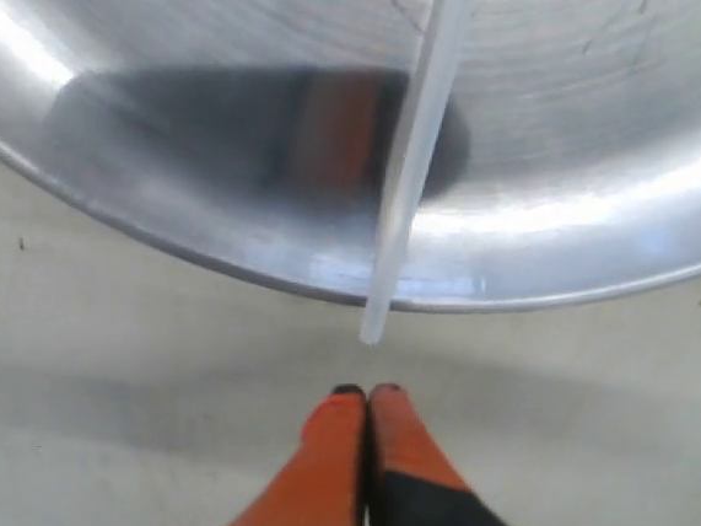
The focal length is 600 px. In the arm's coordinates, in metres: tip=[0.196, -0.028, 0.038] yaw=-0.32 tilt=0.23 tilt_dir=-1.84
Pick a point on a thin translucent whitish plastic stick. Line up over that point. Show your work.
Thin translucent whitish plastic stick: pixel (427, 97)
Spot straight below the gripper: (369, 314)
Offset right in the image ≈ 0.010 m
Offset up in the image ≈ 0.055 m
Image right, in the arm's axes = (cos(yaw), sin(yaw)) = (cos(-0.32), sin(-0.32)) = (0.949, -0.315)
Image up, in the arm's axes = (-sin(yaw), cos(yaw)) = (0.315, 0.949)
Move = offset right × image right + offset up × image up = 0.010 × (0.949, -0.315) + 0.055 × (0.315, 0.949) = (0.027, 0.049) m
New position = tip + move = (0.196, -0.028) + (0.027, 0.049) = (0.223, 0.021) m
Length of the move = √(0.027² + 0.049²) = 0.056 m
Lined up before the move (within 0.02 m)? 0.056 ≥ 0.02, so no
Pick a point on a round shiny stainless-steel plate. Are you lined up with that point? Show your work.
Round shiny stainless-steel plate: pixel (220, 129)
Spot straight below the gripper: (369, 314)
Offset right in the image ≈ -0.031 m
Offset up in the image ≈ 0.048 m
Image right, in the arm's axes = (cos(yaw), sin(yaw)) = (cos(-0.32), sin(-0.32)) = (0.949, -0.315)
Image up, in the arm's axes = (-sin(yaw), cos(yaw)) = (0.315, 0.949)
Move = offset right × image right + offset up × image up = -0.031 × (0.949, -0.315) + 0.048 × (0.315, 0.949) = (-0.014, 0.055) m
New position = tip + move = (0.196, -0.028) + (-0.014, 0.055) = (0.182, 0.027) m
Length of the move = √((-0.014)² + 0.055²) = 0.057 m
Lined up (within 0.02 m)? 0.057 ≥ 0.02, so no
